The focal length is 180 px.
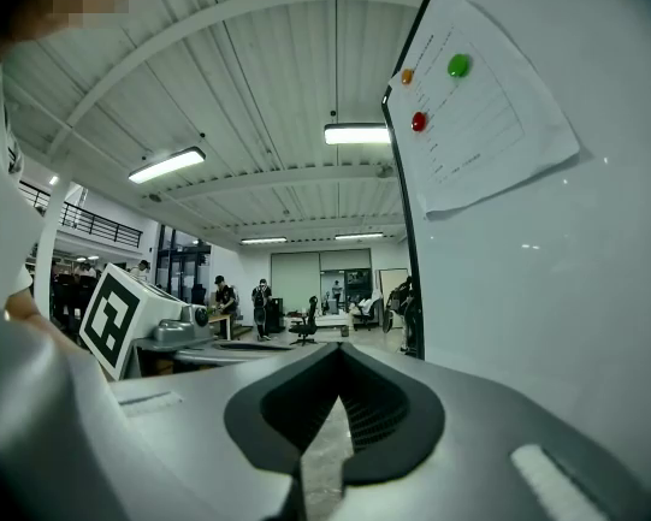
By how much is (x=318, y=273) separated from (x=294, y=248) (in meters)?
0.929

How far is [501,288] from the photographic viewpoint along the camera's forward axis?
11.8cm

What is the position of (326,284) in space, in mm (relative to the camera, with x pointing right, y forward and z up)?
(26, 4721, -626)

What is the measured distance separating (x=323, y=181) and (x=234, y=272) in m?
3.782

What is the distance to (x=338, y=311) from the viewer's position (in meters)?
4.723

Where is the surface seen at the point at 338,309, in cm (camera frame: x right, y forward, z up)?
(33.6, 471.8, -130.4)

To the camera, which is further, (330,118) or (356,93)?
(330,118)

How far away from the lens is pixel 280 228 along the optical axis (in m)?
4.216

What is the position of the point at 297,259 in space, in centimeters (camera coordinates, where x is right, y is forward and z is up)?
(-72.8, 478.8, 3.1)

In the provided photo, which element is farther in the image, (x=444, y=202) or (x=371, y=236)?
(x=371, y=236)

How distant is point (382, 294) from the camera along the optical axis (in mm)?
5074

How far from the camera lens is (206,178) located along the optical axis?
2375mm

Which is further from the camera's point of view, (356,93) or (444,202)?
(356,93)

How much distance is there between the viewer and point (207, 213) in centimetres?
354.3

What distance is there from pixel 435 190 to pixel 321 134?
200.5 cm

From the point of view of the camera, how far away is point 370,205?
349.9 cm

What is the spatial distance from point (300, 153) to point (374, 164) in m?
1.002

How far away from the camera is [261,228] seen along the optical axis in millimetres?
4258

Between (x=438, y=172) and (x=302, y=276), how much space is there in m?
4.652

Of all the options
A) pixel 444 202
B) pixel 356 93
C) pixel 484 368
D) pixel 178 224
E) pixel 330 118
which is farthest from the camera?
pixel 178 224

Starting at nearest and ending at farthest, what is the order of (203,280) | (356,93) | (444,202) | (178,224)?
(444,202) < (356,93) < (178,224) < (203,280)

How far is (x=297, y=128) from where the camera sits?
165.0 centimetres

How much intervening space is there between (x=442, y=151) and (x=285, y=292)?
481.8 centimetres
